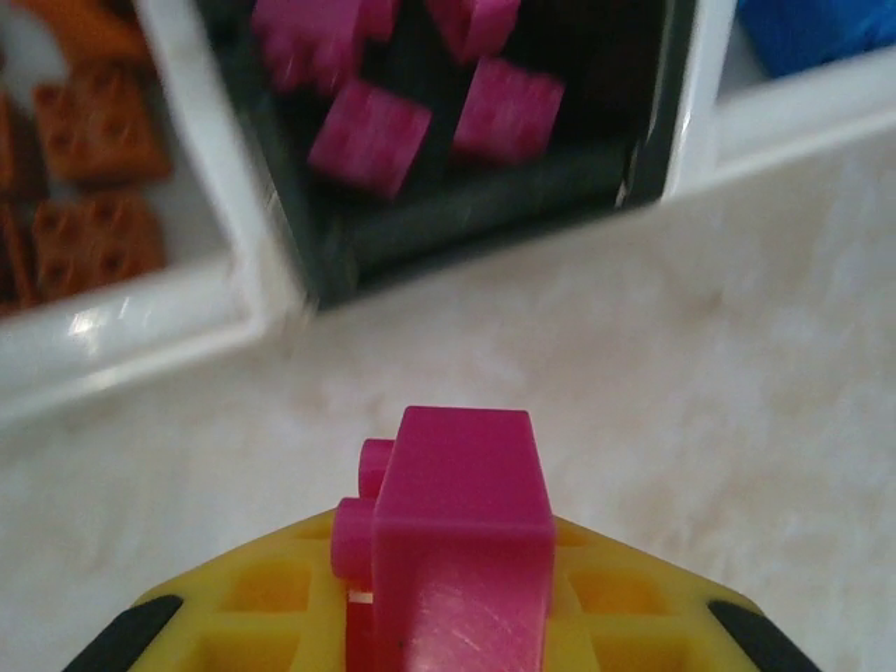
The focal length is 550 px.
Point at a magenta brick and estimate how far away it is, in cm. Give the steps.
Position in the image: (368, 140)
Endpoints: (325, 120), (414, 158)
Size in the image = √((414 - 325)² + (158 - 120)²) = 97 px
Physical size ≈ 3.1 cm
Distance = focal length × physical size / size in the image = 550 × 3.1 / 97 = 17.6 cm
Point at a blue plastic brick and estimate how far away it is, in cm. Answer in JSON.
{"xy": [798, 35], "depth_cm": 20.0}
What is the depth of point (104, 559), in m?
0.177
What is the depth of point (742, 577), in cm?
19.7
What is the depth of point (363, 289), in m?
0.164
